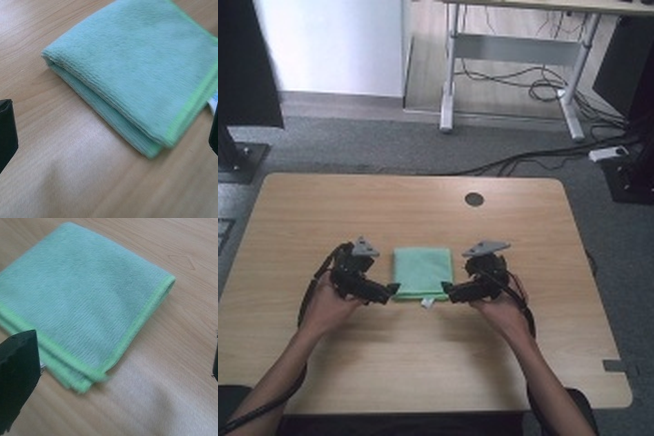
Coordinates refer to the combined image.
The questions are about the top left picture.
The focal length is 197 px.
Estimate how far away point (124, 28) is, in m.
0.166
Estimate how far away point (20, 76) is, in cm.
17.1
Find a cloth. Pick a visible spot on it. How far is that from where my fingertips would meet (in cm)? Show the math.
Where the fingertips would meet: at (118, 120), depth ≈ 11.2 cm
Cloth: at (144, 68), depth ≈ 15.1 cm
Forward = object depth − fingertip depth = 15.1 − 11.2 = 3.9 cm
Right of the fingertips ≈ 2.4 cm
Down from the fingertips ≈ -3.7 cm
Total distance = √(forward² + right² + down²) = √(3.9² + 2.4² + (-3.7)²) = 5.9 cm
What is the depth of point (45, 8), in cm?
21.2
